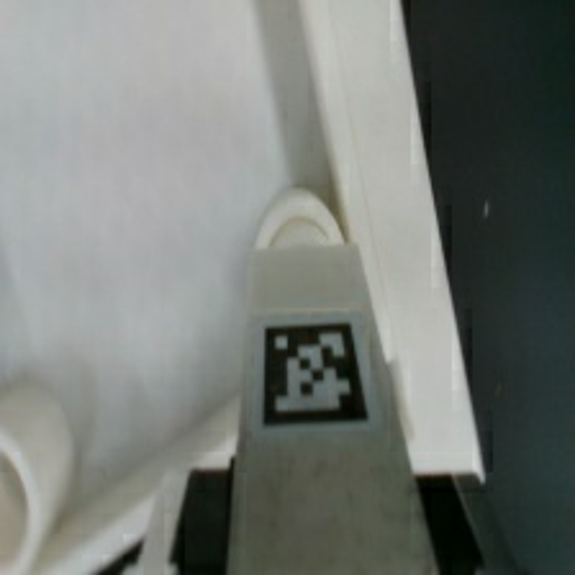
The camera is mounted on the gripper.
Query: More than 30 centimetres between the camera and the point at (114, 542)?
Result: nope
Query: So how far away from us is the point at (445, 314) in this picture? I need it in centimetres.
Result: 13.6 centimetres
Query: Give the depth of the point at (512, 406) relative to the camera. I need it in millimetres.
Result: 172 millimetres
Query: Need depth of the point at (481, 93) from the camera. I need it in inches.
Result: 6.2 inches
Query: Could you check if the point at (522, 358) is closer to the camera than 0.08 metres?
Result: nope
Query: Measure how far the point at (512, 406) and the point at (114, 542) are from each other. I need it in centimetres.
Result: 15.9 centimetres
